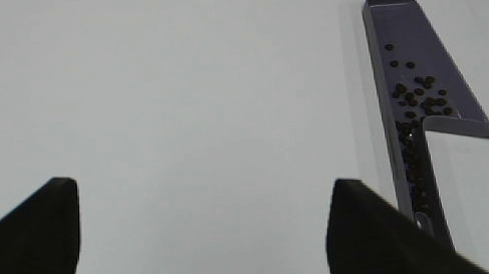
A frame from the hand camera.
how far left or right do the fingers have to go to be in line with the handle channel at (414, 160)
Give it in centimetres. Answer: right: 18.3 centimetres
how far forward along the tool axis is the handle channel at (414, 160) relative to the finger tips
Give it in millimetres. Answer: about 273 millimetres
